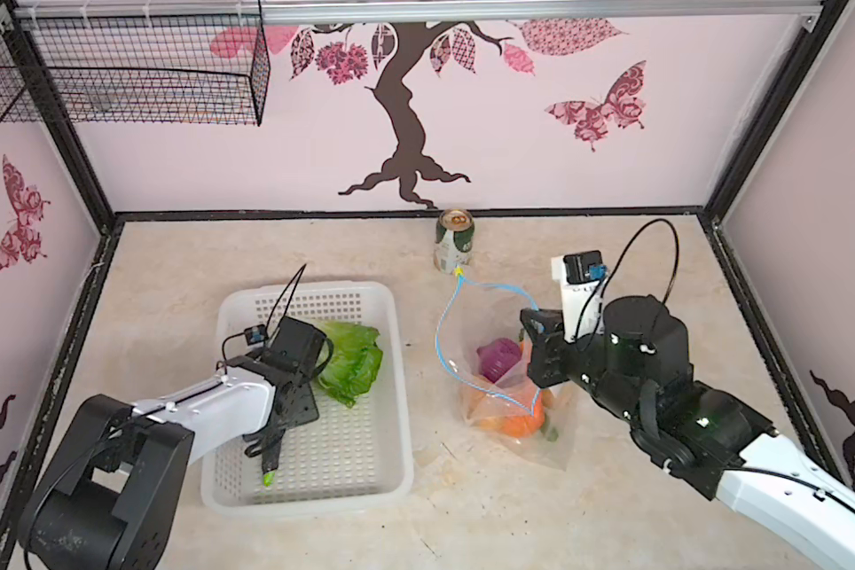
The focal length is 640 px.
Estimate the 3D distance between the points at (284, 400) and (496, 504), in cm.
36.8
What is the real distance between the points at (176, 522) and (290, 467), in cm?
41.4
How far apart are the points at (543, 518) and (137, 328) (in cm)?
71.1
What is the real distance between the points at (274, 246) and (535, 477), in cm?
60.9
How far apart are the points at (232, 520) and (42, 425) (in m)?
0.38
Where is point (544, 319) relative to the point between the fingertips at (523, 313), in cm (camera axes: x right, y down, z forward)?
0.9, 0.3, -6.4
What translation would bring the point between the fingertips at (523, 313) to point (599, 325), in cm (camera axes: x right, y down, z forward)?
6.2, 0.8, -8.6
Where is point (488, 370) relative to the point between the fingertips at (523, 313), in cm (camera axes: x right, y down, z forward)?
-1.9, 9.1, 15.0
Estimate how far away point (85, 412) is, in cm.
50.3
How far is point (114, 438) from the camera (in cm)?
52.8
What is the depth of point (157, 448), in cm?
48.4
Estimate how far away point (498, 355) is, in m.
0.92
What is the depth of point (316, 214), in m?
1.26
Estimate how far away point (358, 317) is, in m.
1.03
